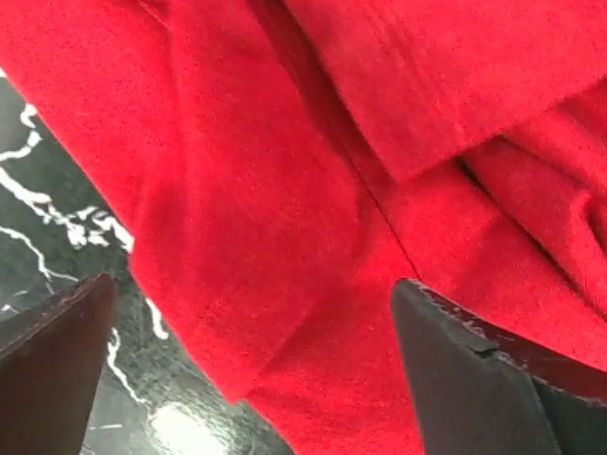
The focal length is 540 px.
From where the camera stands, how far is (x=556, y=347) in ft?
0.51

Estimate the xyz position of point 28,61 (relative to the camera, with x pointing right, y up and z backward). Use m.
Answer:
(-0.098, 0.059, -0.182)

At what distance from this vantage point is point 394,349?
168 millimetres

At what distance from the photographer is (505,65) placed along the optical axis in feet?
0.46

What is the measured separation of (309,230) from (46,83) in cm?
10.9

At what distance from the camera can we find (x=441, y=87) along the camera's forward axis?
143mm

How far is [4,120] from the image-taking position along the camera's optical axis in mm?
197

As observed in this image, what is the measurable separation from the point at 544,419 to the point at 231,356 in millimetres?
104

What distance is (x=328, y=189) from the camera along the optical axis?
0.16 meters

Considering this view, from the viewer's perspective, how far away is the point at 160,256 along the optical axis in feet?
0.55

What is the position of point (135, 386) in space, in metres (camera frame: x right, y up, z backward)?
(-0.067, -0.064, -0.209)

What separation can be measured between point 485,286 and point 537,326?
18 millimetres

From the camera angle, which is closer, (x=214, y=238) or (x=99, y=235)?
(x=214, y=238)

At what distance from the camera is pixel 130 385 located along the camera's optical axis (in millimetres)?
210

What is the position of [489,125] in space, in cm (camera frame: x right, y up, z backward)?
(4.7, 2.6, -14.1)

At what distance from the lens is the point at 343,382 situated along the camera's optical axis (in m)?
0.17

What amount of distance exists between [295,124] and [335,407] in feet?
0.29

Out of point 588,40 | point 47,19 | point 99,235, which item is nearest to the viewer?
point 588,40

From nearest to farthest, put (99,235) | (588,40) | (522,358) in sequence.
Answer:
(522,358), (588,40), (99,235)

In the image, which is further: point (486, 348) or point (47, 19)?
point (47, 19)

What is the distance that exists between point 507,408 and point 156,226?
0.12 metres

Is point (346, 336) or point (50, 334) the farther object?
point (346, 336)
